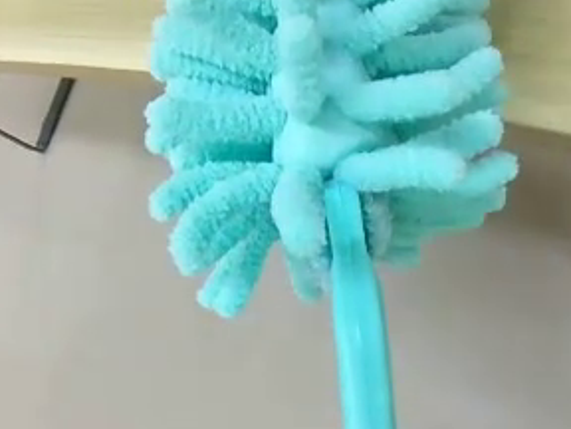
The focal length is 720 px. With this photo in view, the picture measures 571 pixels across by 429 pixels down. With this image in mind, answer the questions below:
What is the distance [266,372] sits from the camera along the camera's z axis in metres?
0.37

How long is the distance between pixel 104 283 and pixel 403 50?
32.5cm

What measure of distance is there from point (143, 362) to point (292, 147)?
289 mm

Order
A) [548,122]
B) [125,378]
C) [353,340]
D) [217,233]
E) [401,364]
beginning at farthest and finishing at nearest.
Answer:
[125,378] > [401,364] > [548,122] > [217,233] > [353,340]

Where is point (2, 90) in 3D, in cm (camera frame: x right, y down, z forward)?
(-22.0, -10.1, 53.3)

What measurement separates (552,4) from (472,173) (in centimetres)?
7.5

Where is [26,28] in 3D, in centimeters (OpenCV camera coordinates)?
(-10.7, -7.9, 28.2)

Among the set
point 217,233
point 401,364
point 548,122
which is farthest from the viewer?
point 401,364

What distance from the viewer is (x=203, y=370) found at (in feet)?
1.26

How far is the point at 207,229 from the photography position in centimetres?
15.2

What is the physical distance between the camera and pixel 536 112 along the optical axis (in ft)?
0.60

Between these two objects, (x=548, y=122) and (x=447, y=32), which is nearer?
(x=447, y=32)

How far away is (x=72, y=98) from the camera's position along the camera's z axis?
49.2cm

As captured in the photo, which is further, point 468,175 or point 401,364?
point 401,364

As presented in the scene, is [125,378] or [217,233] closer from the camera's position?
[217,233]

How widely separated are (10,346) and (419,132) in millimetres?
386

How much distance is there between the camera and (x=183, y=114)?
152 mm

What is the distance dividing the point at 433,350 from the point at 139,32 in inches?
7.71

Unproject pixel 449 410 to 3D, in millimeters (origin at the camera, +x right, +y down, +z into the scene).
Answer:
(77, 90, 321)

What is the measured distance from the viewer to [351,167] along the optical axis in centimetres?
14.0

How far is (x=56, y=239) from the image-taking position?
0.46m

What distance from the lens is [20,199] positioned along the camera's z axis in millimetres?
485

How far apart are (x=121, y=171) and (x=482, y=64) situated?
34.3 centimetres
